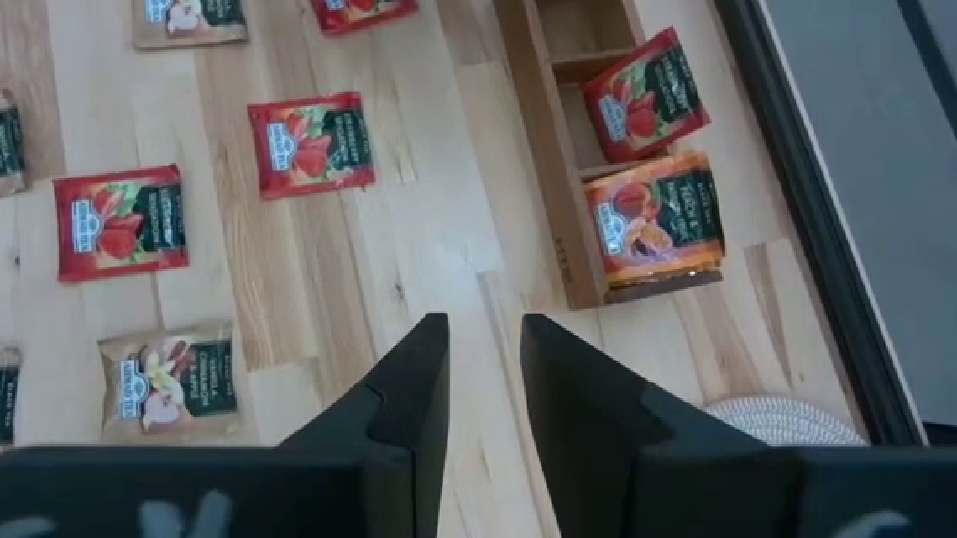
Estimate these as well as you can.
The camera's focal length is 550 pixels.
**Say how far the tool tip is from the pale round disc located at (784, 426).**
About 36.0 cm.

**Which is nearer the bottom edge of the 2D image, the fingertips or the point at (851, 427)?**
The point at (851, 427).

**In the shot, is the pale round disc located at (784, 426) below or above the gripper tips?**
Below.

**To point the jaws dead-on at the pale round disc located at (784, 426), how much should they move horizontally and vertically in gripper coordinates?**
Right 22.6 cm / down 19.2 cm.

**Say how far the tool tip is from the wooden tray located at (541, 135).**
About 28.1 cm.

